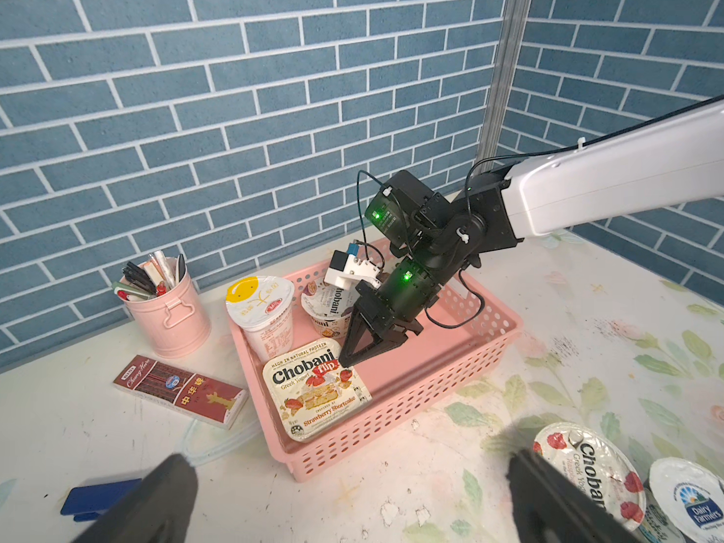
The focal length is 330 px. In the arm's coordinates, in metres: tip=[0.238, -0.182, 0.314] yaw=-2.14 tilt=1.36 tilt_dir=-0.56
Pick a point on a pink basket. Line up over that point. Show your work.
Pink basket: at (477, 355)
Spot straight below the gripper: below the picture
Gap right in the picture: about 0.152 m
Gap up in the picture: about 0.214 m
Picture right, in the arm's axes = (cos(yaw), sin(yaw)) = (cos(-2.14), sin(-2.14)) = (-0.539, -0.842)
Picture up, in the arm's axes = (-sin(yaw), cos(yaw)) = (0.842, -0.539)
Move = gap right * picture right + gap up * picture up = 0.152 * (-0.539, -0.842) + 0.214 * (0.842, -0.539) = (0.098, -0.243) m
New position = tip + move = (0.238, -0.182) + (0.098, -0.243) = (0.336, -0.425) m
Distance to move = sqrt(0.098^2 + (-0.243)^2) = 0.262 m
Already lined up (within 0.02 m)? 0.262 >= 0.02, so no
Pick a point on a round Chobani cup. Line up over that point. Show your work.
Round Chobani cup: at (325, 306)
Spot straight below the gripper: below the picture
Gap right in the picture: about -0.043 m
Gap up in the picture: about 0.307 m
Picture right, in the arm's axes = (cos(yaw), sin(yaw)) = (cos(-2.14), sin(-2.14)) = (-0.539, -0.842)
Picture up, in the arm's axes = (-sin(yaw), cos(yaw)) = (0.842, -0.539)
Move = gap right * picture right + gap up * picture up = -0.043 * (-0.539, -0.842) + 0.307 * (0.842, -0.539) = (0.282, -0.129) m
New position = tip + move = (0.238, -0.182) + (0.282, -0.129) = (0.520, -0.311) m
Distance to move = sqrt(0.282^2 + (-0.129)^2) = 0.310 m
Already lined up (within 0.02 m)? 0.310 >= 0.02, so no
